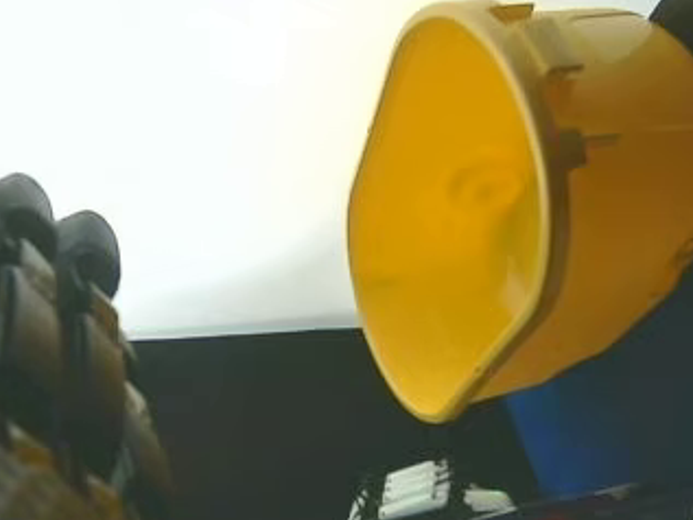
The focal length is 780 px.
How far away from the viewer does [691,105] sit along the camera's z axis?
1.400 ft

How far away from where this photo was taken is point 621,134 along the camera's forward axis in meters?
0.400

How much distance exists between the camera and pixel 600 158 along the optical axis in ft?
1.284

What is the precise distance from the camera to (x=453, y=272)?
0.626 meters
